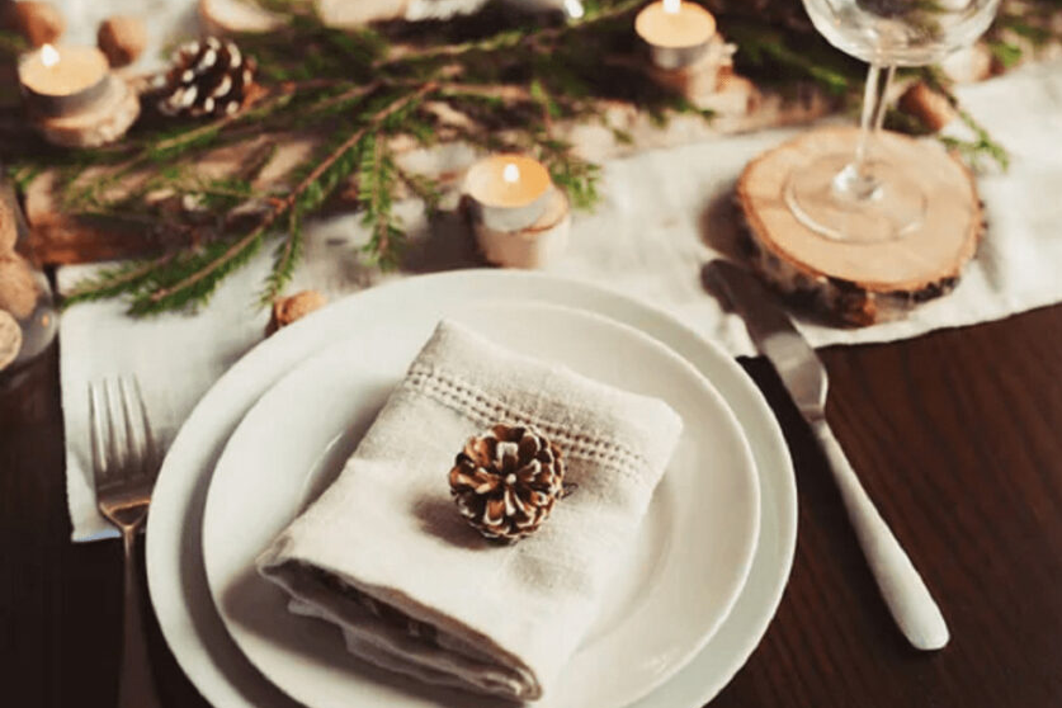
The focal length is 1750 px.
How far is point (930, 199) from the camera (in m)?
0.916
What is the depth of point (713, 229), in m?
0.928
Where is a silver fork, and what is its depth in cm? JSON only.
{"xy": [127, 513], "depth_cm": 71.7}
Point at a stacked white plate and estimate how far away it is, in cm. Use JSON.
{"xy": [334, 405], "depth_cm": 73.6}
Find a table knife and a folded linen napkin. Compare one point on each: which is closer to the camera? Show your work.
Table knife: at (813, 411), depth ≈ 78.5 cm
Folded linen napkin: at (437, 555), depth ≈ 65.6 cm
Depths: 65.6 < 78.5
Answer: folded linen napkin
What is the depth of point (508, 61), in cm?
97.1
